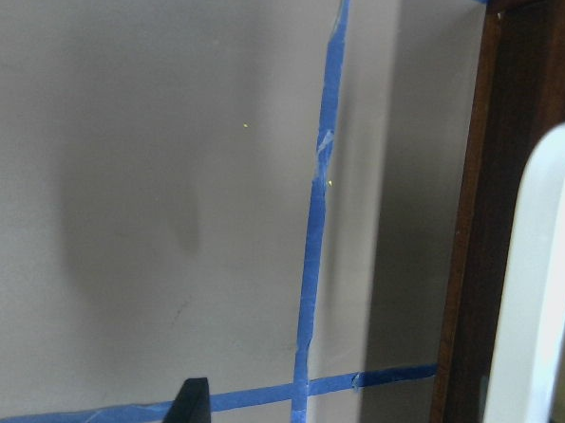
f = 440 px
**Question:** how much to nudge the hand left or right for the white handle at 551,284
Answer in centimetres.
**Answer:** Right 5.5cm

